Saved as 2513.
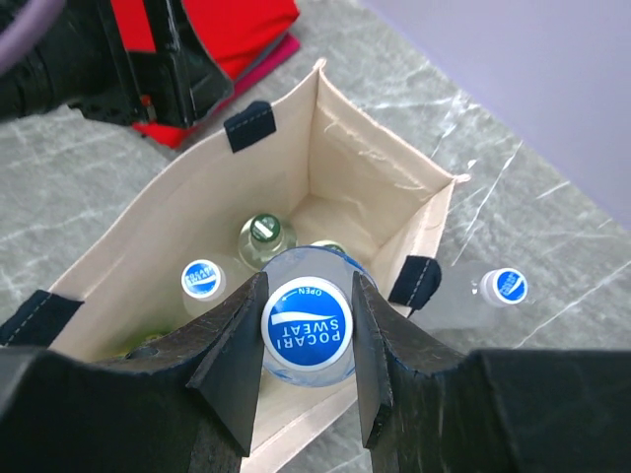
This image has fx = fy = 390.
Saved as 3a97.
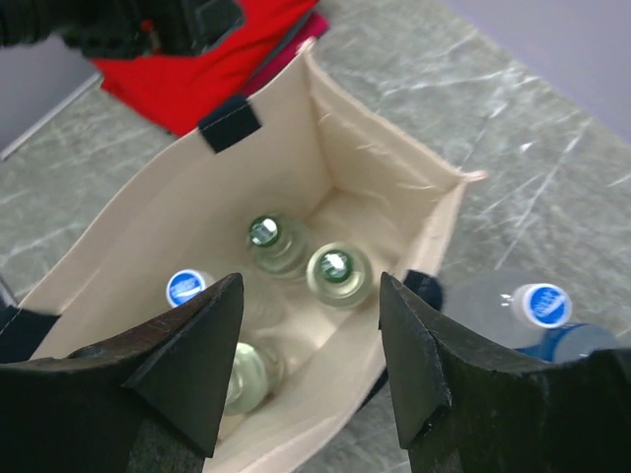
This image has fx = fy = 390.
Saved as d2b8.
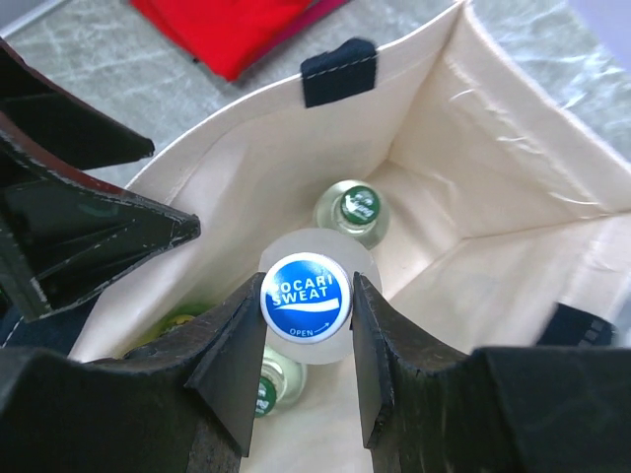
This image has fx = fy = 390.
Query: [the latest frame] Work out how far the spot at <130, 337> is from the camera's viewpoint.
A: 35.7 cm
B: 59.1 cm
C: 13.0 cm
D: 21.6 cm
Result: D: 21.6 cm
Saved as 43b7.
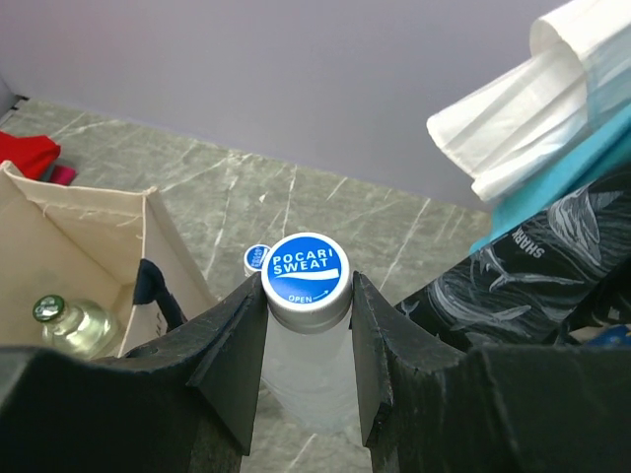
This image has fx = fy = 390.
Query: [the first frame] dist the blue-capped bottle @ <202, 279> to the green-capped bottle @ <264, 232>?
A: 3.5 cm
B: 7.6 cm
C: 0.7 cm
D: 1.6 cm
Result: B: 7.6 cm
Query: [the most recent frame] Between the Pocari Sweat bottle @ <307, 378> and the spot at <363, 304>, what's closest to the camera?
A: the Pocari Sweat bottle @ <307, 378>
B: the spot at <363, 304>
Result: B: the spot at <363, 304>
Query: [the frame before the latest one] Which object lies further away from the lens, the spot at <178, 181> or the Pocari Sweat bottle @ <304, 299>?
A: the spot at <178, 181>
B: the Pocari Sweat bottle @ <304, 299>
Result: A: the spot at <178, 181>
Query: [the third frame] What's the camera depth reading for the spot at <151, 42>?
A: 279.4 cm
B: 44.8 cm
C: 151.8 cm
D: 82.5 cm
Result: B: 44.8 cm
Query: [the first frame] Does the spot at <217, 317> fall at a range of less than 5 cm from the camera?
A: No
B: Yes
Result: A: No
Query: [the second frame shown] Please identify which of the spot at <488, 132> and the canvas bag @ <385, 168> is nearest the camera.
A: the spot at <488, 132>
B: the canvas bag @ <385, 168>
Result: B: the canvas bag @ <385, 168>
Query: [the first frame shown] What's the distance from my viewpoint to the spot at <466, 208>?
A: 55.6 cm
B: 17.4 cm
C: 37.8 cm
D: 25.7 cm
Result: A: 55.6 cm
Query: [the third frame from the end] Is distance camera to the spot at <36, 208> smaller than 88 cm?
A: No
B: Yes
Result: B: Yes
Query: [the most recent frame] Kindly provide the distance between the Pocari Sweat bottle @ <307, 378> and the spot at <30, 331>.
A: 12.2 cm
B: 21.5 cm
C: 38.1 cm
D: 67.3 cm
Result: C: 38.1 cm
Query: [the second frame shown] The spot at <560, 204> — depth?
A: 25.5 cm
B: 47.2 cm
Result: B: 47.2 cm
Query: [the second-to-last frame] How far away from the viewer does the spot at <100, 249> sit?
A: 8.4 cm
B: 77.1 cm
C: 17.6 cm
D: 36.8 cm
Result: C: 17.6 cm
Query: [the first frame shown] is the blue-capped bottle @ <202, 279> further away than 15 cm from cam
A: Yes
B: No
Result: A: Yes
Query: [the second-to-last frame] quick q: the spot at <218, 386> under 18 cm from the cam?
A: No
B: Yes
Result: B: Yes
